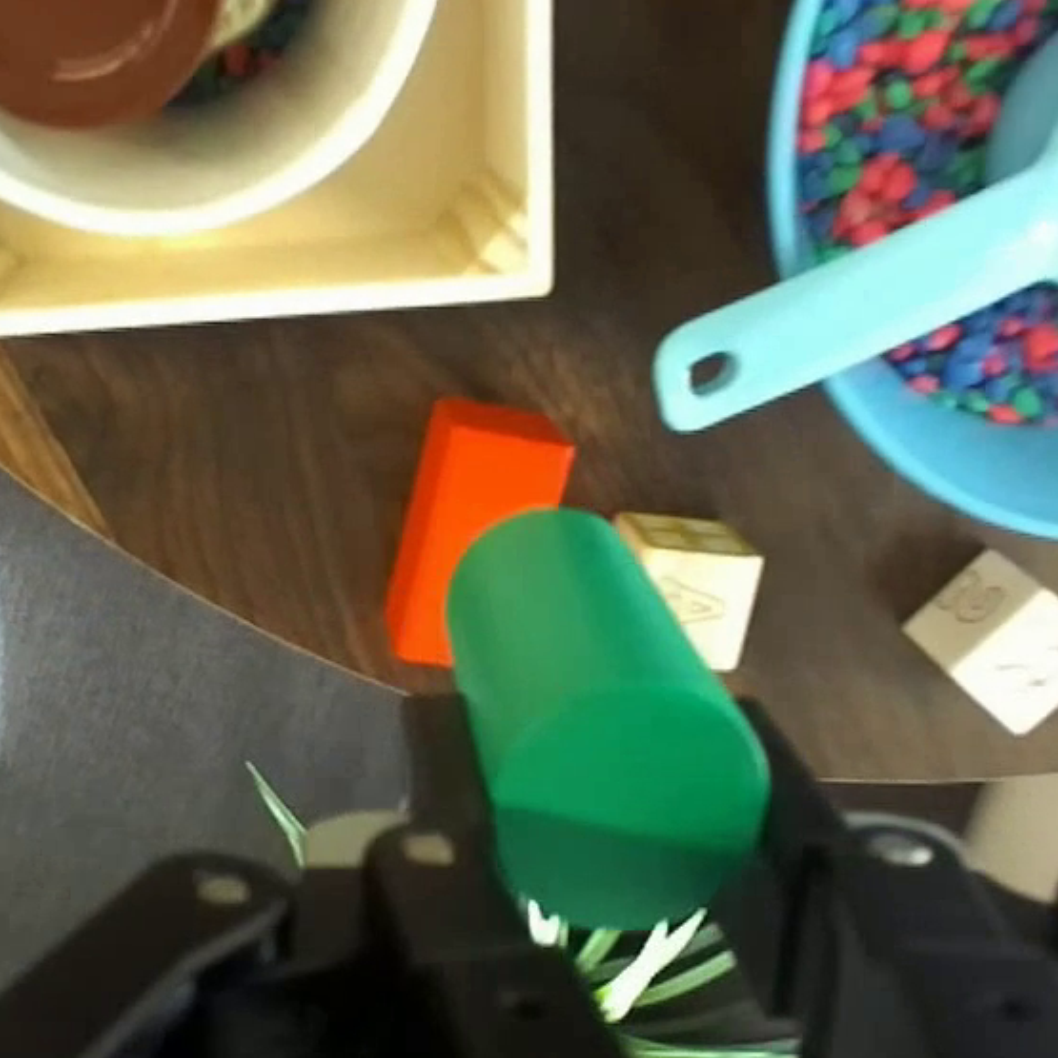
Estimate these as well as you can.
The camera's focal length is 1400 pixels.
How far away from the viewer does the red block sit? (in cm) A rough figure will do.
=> 32cm
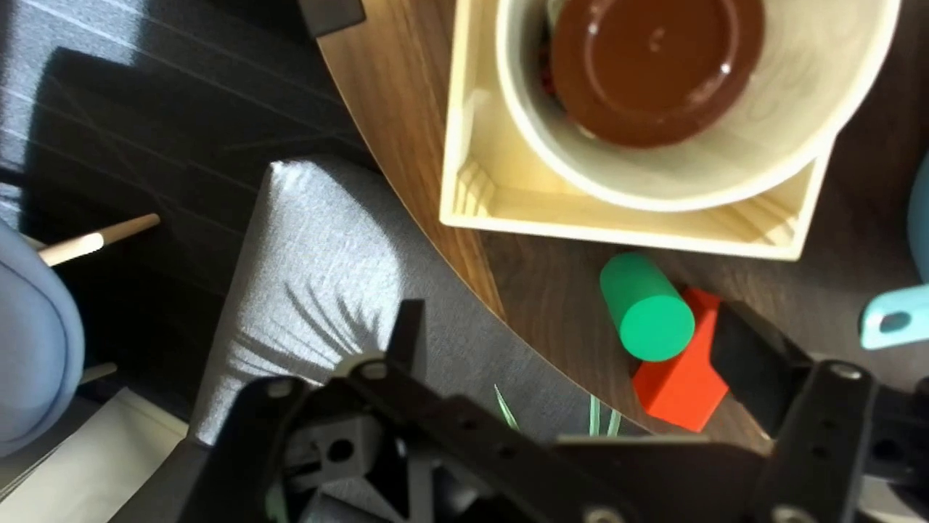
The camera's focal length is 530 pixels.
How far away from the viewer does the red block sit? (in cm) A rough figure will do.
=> 24cm
